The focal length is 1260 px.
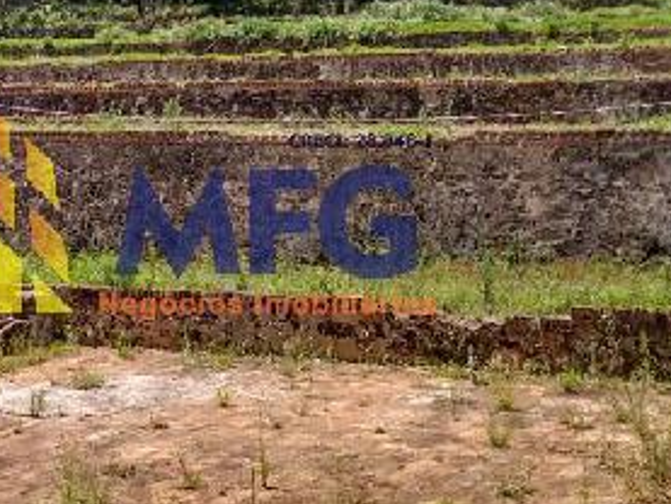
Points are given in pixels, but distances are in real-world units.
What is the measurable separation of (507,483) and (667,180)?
6.76m

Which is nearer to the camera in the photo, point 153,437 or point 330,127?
point 153,437

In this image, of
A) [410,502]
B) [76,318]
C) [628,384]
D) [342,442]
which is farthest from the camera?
[76,318]

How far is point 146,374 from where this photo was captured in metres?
10.4

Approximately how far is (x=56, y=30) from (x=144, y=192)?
48.3 feet

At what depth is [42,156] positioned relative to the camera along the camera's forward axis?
603 inches

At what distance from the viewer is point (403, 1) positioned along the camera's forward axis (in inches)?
1147

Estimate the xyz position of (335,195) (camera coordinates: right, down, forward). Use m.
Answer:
(-0.01, -0.63, 14.07)

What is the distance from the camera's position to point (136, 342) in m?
11.6

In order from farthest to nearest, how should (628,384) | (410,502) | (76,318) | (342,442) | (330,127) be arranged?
1. (330,127)
2. (76,318)
3. (628,384)
4. (342,442)
5. (410,502)

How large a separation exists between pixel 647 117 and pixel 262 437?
28.7 ft

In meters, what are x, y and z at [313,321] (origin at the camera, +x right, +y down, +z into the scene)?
(-0.20, 0.60, 11.09)

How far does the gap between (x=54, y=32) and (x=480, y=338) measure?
20.0 metres

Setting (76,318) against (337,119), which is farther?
(337,119)

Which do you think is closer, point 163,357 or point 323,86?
point 163,357

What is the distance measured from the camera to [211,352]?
11.3 meters

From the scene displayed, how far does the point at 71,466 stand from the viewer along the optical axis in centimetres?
729

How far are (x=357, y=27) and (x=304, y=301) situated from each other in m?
12.9

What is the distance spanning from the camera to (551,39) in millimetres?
20926

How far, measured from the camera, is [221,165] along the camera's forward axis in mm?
14485

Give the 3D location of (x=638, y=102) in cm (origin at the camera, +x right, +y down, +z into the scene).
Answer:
(360, -180, 1566)

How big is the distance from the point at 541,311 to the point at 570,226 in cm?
273

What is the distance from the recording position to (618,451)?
7.80m
